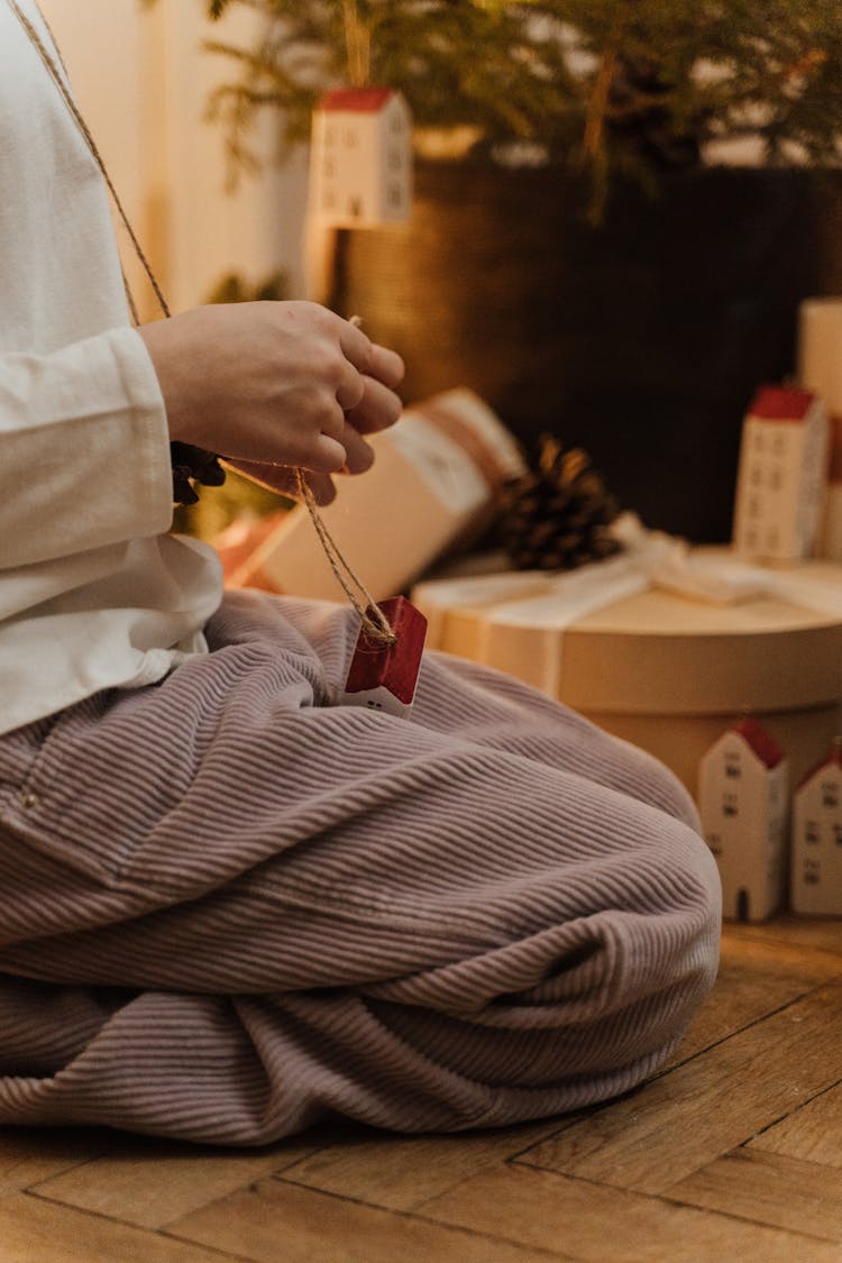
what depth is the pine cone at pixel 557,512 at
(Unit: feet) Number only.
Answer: 5.0
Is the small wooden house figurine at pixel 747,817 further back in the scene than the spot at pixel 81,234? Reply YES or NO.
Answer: YES.
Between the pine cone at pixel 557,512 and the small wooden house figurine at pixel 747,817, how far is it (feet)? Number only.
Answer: 0.8
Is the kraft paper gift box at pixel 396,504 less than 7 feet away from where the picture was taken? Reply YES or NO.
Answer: YES.
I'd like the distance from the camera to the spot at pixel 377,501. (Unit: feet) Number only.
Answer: 4.8
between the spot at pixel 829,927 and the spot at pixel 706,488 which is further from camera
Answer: spot at pixel 706,488
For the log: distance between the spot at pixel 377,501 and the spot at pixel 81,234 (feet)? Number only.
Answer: 1.4
